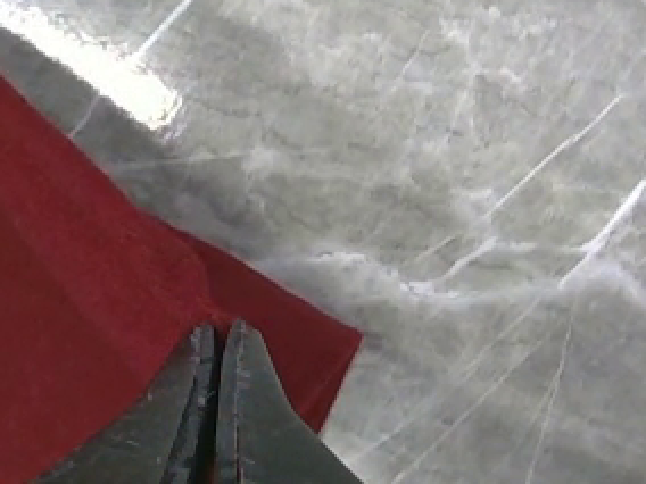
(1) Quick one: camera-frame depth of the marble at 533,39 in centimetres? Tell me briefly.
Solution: The depth of the marble at 533,39 is 22.5 centimeters.
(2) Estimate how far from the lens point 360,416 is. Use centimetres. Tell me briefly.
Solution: Point 360,416 has a depth from the camera of 22.9 centimeters.
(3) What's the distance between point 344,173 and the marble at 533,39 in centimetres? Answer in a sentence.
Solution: Measured point to point, point 344,173 and the marble at 533,39 are 5.7 centimeters apart.
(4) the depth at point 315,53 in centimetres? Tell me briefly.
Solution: The photo places point 315,53 at a depth of 22.6 centimeters.
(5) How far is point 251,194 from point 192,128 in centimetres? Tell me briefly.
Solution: The distance from point 251,194 to point 192,128 is 2.3 centimeters.
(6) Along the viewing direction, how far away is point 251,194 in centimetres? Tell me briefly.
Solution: The camera's distance to point 251,194 comes out to 22.8 centimeters.
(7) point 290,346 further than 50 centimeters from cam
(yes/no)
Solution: no
